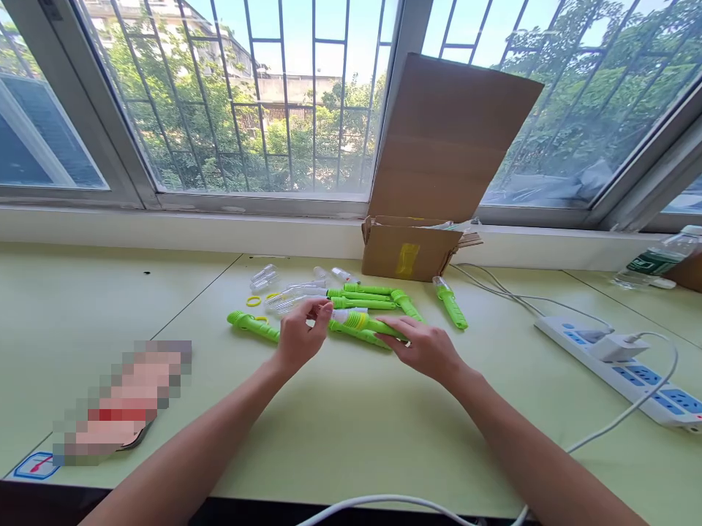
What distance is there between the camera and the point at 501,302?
1.870ft

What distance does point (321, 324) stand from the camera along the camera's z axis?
319 mm

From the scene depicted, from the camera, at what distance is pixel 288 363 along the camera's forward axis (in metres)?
0.29

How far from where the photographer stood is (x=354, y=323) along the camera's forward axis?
0.34 metres

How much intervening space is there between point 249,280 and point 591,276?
100.3cm

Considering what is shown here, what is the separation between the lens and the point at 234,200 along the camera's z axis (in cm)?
66.0

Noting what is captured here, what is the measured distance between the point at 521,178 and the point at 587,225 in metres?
0.33

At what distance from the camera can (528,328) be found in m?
0.51

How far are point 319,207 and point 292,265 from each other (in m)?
0.25

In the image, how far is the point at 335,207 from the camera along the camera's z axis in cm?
67.8

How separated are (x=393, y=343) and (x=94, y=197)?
3.235ft

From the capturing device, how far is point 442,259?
578mm

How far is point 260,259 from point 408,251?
0.42 m

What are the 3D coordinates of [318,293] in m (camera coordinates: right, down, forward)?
(-0.074, 0.089, 0.506)

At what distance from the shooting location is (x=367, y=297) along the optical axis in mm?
511

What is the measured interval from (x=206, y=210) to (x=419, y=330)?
2.358ft

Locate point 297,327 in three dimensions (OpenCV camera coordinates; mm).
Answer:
(-71, 113, 302)

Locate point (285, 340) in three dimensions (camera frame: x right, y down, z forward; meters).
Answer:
(-0.086, 0.134, 0.298)
